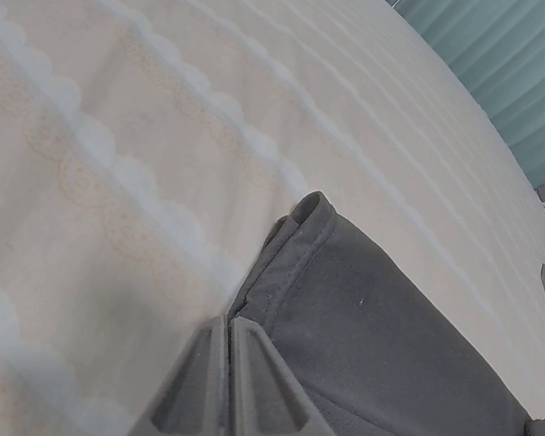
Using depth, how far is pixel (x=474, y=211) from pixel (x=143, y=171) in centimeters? 40.7
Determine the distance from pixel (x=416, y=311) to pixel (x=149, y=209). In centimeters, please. 17.2
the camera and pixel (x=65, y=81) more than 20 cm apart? no
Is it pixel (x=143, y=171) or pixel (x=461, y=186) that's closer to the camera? pixel (x=143, y=171)
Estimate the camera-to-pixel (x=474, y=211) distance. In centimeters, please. 34.9
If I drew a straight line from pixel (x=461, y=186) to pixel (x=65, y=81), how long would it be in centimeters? 44.1
